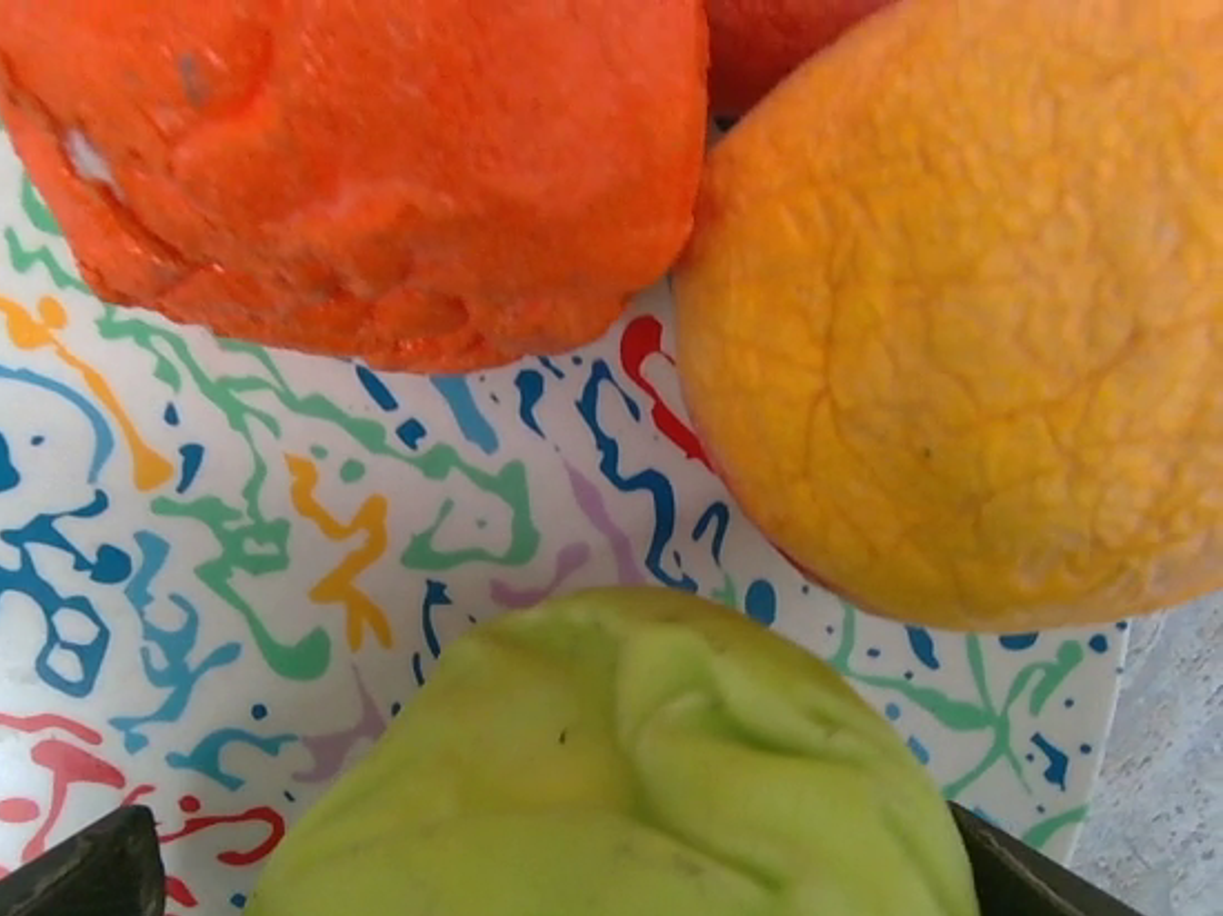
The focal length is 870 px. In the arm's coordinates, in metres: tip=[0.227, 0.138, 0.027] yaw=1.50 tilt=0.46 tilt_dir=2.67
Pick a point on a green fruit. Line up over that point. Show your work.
Green fruit: pixel (623, 868)
Going straight down, the gripper lands at: (538, 852)
Error right in the picture ≈ 0.000 m
Error up in the picture ≈ 0.012 m
Picture right, in the arm's axes = (cos(yaw), sin(yaw)) = (cos(1.50), sin(1.50)) = (0.071, 0.997)
Picture up, in the arm's axes = (-sin(yaw), cos(yaw)) = (-0.997, 0.071)
Move = error right * picture right + error up * picture up = 0.000 * (0.071, 0.997) + 0.012 * (-0.997, 0.071) = (-0.012, 0.001) m
Goal = tip + move = (0.227, 0.138) + (-0.012, 0.001) = (0.215, 0.139) m
Distance to move = sqrt((-0.012)^2 + 0.001^2) = 0.012 m
Already lined up (within 0.02 m)? 0.012 < 0.02, so yes
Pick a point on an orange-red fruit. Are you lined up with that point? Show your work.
Orange-red fruit: pixel (356, 156)
Going straight down, the gripper lands at: (538, 852)
Error right in the picture ≈ -0.018 m
Error up in the picture ≈ 0.058 m
Picture right, in the arm's axes = (cos(yaw), sin(yaw)) = (cos(1.50), sin(1.50)) = (0.071, 0.997)
Picture up, in the arm's axes = (-sin(yaw), cos(yaw)) = (-0.997, 0.071)
Move = error right * picture right + error up * picture up = -0.018 * (0.071, 0.997) + 0.058 * (-0.997, 0.071) = (-0.059, -0.014) m
Goal = tip + move = (0.227, 0.138) + (-0.059, -0.014) = (0.168, 0.124) m
Distance to move = sqrt((-0.059)^2 + (-0.014)^2) = 0.061 m
Lined up (within 0.02 m)? 0.061 >= 0.02, so no
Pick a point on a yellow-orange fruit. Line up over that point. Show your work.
Yellow-orange fruit: pixel (957, 312)
Going straight down, the gripper lands at: (538, 852)
Error right in the picture ≈ 0.022 m
Error up in the picture ≈ 0.051 m
Picture right, in the arm's axes = (cos(yaw), sin(yaw)) = (cos(1.50), sin(1.50)) = (0.071, 0.997)
Picture up, in the arm's axes = (-sin(yaw), cos(yaw)) = (-0.997, 0.071)
Move = error right * picture right + error up * picture up = 0.022 * (0.071, 0.997) + 0.051 * (-0.997, 0.071) = (-0.049, 0.026) m
Goal = tip + move = (0.227, 0.138) + (-0.049, 0.026) = (0.178, 0.164) m
Distance to move = sqrt((-0.049)^2 + 0.026^2) = 0.055 m
Already lined up (within 0.02 m)? 0.055 >= 0.02, so no
